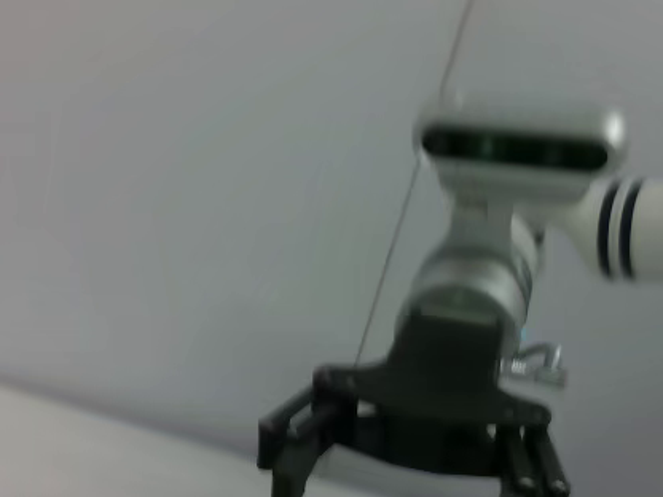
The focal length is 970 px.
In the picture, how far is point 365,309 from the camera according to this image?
843mm

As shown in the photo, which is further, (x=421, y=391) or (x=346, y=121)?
(x=346, y=121)

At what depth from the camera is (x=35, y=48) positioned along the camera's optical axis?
0.808m

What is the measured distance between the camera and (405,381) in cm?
44.5

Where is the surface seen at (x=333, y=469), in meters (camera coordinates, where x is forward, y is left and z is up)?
(0.870, -0.002, -0.200)

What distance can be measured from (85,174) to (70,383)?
0.621 ft

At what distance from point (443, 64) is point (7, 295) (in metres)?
0.424

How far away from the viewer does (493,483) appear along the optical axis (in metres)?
0.868

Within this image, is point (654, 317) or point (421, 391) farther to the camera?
point (654, 317)

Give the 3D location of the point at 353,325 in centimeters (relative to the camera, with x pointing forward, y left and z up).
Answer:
(84.6, -1.9, -6.8)

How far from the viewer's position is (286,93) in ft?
2.665

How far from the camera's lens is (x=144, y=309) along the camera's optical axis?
84.5 cm

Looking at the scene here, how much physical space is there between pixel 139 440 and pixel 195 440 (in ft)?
0.194

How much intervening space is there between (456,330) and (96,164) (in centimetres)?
46.5

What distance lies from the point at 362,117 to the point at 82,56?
0.238 metres

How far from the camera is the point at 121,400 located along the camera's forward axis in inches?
33.88

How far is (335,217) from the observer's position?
2.722 feet

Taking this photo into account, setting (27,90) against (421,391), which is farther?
(27,90)

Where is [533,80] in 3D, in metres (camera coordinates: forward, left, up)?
(0.810, -0.162, 0.136)

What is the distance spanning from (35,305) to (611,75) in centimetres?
52.1

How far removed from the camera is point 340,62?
80.8 centimetres
